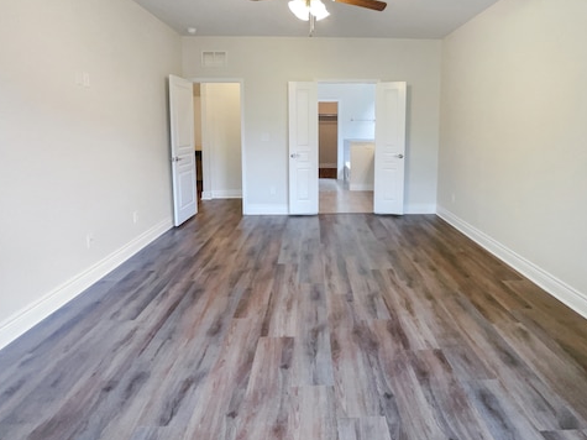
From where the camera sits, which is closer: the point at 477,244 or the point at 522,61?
the point at 522,61

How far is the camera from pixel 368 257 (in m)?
4.10

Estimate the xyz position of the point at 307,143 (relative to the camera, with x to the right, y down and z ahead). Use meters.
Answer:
(0.22, -1.16, 5.92)

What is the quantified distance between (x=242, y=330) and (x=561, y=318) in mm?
2216

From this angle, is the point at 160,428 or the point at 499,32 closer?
the point at 160,428

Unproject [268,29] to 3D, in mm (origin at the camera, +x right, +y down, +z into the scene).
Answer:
(-322, -2560, 5178)

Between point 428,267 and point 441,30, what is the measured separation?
3.38 meters

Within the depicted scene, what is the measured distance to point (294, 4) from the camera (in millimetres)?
3217

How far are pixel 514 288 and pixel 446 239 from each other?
5.05ft

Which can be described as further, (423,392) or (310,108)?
(310,108)

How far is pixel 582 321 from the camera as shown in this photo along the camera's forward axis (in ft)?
8.65

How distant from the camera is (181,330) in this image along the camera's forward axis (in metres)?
2.69

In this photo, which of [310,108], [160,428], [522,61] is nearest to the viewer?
[160,428]

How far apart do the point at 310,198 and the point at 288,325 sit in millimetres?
3574

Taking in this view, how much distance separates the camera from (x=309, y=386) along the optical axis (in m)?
2.08

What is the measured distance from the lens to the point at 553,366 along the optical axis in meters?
2.16

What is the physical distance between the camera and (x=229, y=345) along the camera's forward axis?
2494 mm

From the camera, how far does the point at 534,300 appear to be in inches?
117

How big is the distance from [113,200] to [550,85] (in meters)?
4.01

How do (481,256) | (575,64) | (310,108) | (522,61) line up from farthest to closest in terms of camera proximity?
1. (310,108)
2. (481,256)
3. (522,61)
4. (575,64)

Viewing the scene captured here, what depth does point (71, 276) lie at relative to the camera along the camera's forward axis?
10.6 ft

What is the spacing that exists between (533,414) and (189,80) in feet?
18.4

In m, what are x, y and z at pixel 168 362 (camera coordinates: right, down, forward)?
(-0.70, 0.80, 2.33)
